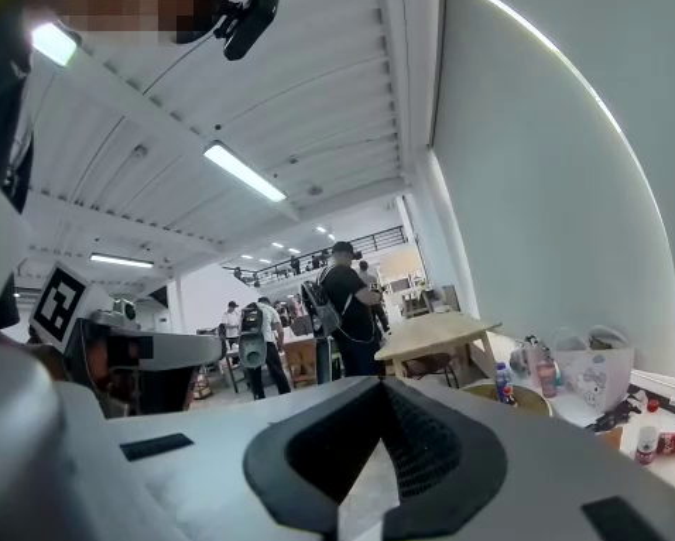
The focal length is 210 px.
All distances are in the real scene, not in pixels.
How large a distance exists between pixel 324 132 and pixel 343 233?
2585 mm

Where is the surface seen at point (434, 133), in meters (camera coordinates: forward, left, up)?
(1.808, -0.929, 1.418)

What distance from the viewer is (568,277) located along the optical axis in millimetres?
590

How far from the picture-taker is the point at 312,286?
1.578 metres

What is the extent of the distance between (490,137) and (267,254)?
4670mm

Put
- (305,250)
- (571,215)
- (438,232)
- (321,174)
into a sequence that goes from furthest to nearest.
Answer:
(305,250)
(321,174)
(438,232)
(571,215)

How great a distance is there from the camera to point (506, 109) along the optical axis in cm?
66.7

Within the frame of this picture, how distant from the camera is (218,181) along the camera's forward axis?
254.7 cm

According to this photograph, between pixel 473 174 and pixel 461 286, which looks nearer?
pixel 473 174

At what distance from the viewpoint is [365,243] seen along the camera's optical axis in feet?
14.873

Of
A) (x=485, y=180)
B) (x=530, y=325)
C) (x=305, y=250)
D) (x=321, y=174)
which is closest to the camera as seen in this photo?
(x=530, y=325)

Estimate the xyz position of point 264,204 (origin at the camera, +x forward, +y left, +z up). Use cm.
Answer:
(337.5, 118.4, 105.2)

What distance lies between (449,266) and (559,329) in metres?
1.437

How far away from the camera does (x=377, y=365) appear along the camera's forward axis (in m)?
1.455

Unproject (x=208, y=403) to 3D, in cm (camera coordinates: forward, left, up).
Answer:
(321.4, 232.4, -224.3)

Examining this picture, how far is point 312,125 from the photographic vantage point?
2000 millimetres

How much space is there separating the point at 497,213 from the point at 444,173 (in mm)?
1046

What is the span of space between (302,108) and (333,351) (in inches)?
83.92

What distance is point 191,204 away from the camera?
9.287 feet

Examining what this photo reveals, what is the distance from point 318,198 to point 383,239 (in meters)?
1.641

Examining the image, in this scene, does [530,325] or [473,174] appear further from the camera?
[473,174]

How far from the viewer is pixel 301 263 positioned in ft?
14.873

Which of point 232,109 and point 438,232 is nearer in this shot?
point 232,109
